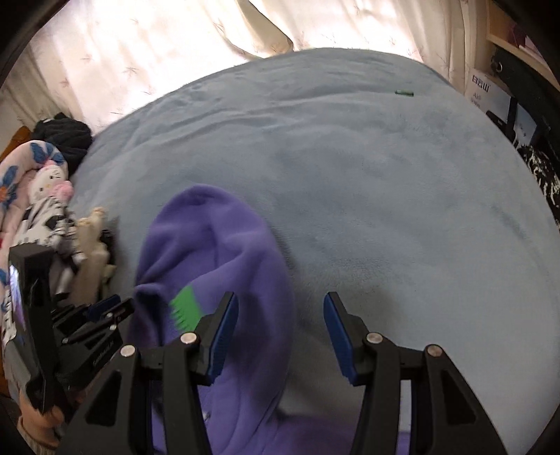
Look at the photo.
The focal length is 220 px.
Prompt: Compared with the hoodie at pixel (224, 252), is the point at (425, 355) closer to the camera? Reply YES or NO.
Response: YES

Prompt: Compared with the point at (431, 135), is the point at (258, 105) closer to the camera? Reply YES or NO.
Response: NO

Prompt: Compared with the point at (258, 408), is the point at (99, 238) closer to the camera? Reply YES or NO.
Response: NO

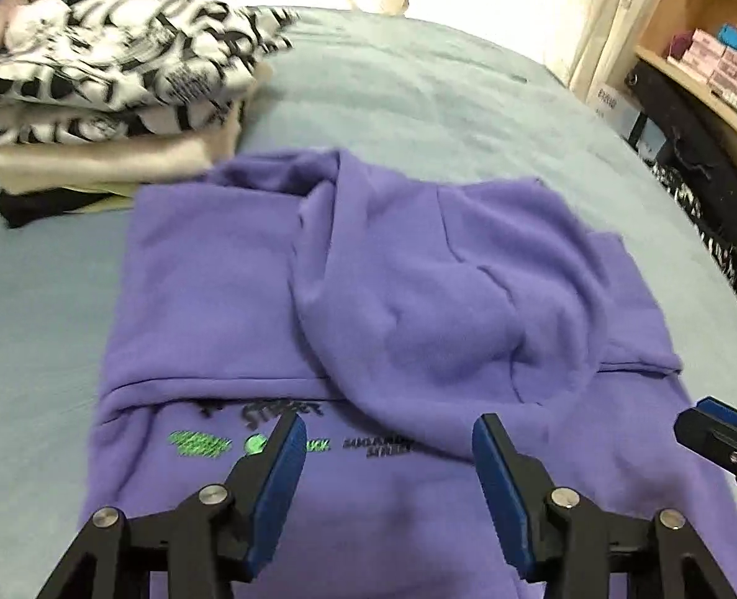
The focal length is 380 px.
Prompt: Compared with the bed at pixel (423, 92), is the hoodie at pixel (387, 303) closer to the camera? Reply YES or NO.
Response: YES

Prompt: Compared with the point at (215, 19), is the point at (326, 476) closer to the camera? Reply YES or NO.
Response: YES

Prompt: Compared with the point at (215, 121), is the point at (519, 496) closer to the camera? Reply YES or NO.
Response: YES

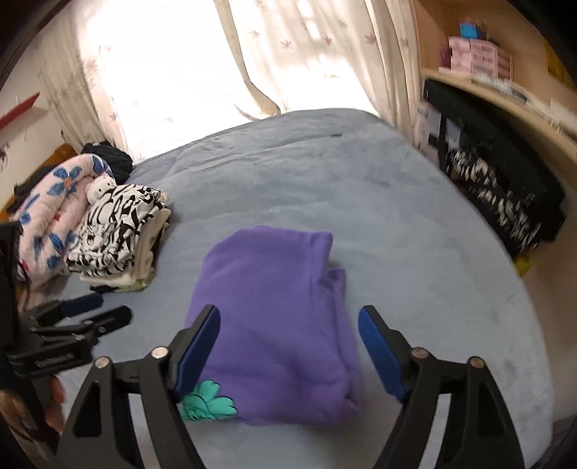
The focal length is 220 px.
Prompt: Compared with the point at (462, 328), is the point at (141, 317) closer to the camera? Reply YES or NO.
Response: NO

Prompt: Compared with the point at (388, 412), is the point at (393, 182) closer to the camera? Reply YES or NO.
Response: NO

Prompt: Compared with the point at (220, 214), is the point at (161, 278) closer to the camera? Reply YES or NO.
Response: YES

